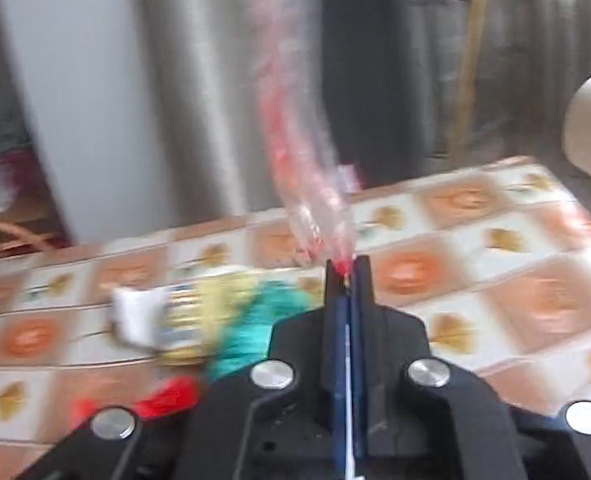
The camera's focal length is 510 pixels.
front-most of point x=511, y=281, point x=205, y=442 = point x=205, y=442
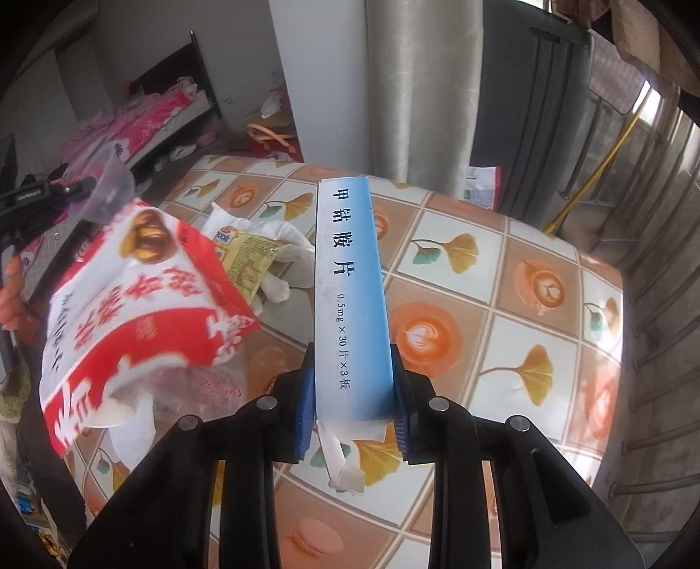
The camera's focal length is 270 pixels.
front-most of point x=229, y=134, point x=316, y=92 = point x=316, y=92
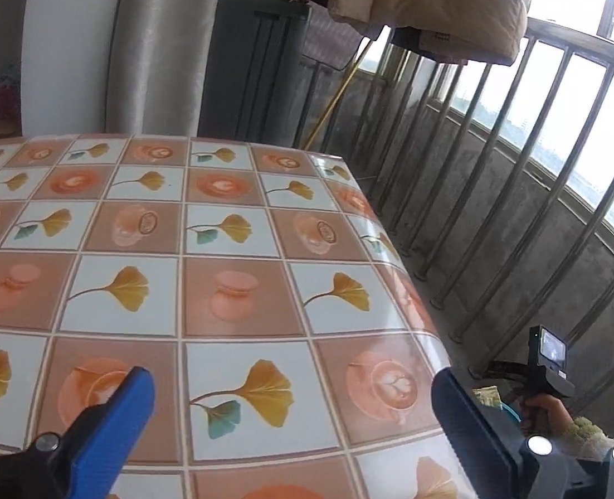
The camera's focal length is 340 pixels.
front-most of point x=488, y=316, point x=80, y=370 = point x=80, y=370
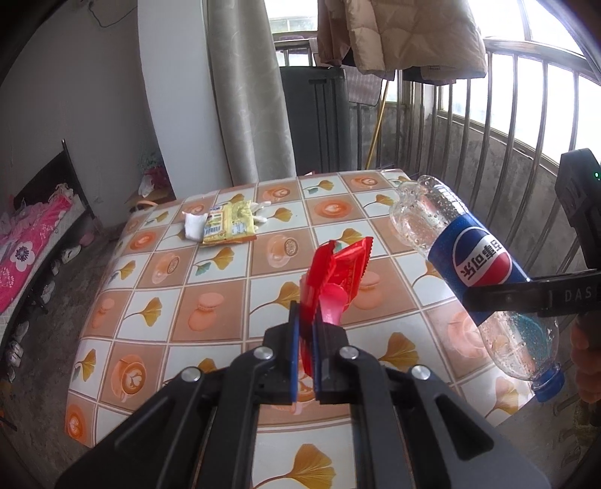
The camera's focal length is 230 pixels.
front-most of point x=432, y=284, point x=254, y=106 = point x=432, y=284
